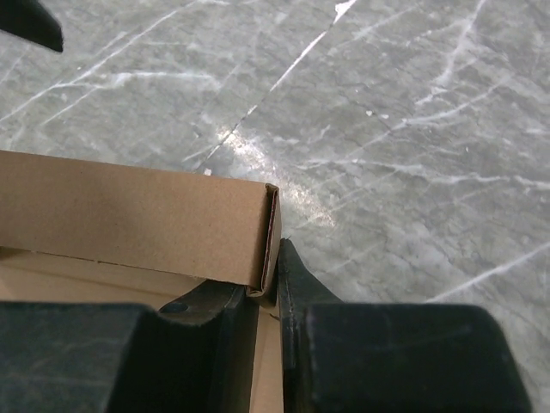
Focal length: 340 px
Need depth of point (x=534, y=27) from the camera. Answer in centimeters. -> It's roughly 22.3 centimeters from the lens.
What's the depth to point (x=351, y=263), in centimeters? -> 21.2 centimeters from the camera.
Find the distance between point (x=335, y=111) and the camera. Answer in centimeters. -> 23.7 centimeters, roughly.
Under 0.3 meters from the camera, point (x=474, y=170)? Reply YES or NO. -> YES
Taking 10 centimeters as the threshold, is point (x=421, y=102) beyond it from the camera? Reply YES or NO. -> YES
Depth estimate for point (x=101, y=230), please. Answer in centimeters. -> About 9.4 centimeters from the camera.
